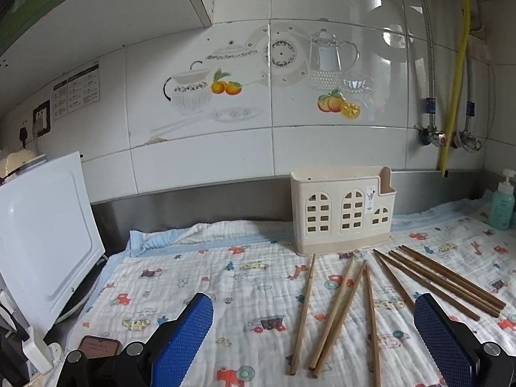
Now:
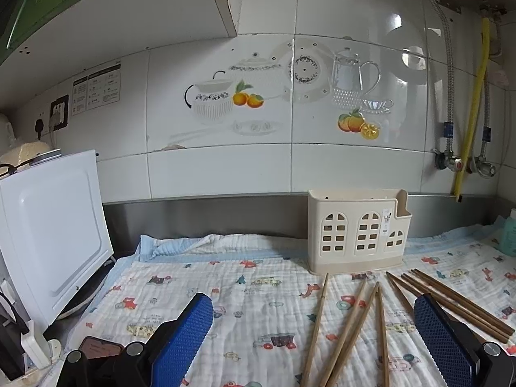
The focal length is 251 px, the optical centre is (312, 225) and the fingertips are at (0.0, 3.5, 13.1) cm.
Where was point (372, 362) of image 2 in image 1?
[361, 340]
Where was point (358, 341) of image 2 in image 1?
[347, 320]
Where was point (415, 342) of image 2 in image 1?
[405, 319]
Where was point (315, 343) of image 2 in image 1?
[304, 324]
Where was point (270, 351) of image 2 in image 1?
[261, 334]
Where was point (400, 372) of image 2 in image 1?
[390, 349]
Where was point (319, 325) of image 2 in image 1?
[308, 306]
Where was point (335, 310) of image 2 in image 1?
[323, 290]
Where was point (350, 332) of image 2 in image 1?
[339, 311]
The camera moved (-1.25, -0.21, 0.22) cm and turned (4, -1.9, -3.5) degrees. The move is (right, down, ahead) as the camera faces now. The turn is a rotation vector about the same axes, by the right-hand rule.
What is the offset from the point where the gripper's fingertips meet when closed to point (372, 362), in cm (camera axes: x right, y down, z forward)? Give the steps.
Same point in image 1: (361, 340)
Lens distortion: too large to triangulate
Depth by eye ≈ 26.3 cm
Right of the camera ≈ 7.2 cm
Down from the camera ≈ 16.5 cm
Offset = (right, down, depth) − fingertips = (7.2, 16.5, 26.3) − (0.0, 3.5, 13.1) = (7.2, 13.0, 13.2) cm
Is that point where the fingertips would close? no
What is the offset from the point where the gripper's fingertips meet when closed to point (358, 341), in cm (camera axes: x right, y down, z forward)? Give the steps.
Same point in image 1: (347, 320)
Lens distortion: too large to triangulate
Depth by eye ≈ 29.7 cm
Right of the camera ≈ 6.0 cm
Down from the camera ≈ 15.1 cm
Offset = (right, down, depth) − fingertips = (6.0, 15.1, 29.7) − (0.0, 3.5, 13.1) = (6.0, 11.6, 16.6) cm
Is that point where the fingertips would close? no
